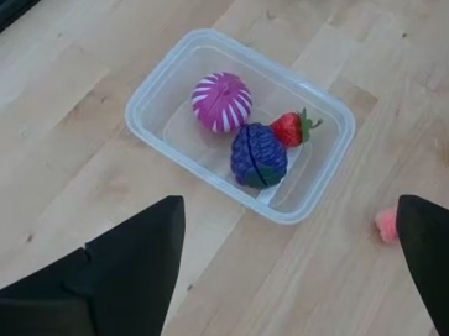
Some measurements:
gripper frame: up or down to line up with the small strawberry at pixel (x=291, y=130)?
down
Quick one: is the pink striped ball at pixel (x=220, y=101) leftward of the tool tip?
yes
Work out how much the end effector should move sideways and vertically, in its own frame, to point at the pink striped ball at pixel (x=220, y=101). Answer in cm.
left by 4.3 cm, then down by 2.7 cm
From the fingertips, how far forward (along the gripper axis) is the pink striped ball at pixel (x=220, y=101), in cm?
approximately 24.4 cm
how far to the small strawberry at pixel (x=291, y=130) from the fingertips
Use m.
approximately 0.255 m
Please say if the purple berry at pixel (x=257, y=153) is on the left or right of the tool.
left
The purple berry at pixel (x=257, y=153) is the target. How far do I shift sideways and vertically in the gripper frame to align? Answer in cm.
left by 1.1 cm, then down by 6.4 cm
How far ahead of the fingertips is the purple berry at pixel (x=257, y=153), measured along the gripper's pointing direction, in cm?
approximately 21.6 cm
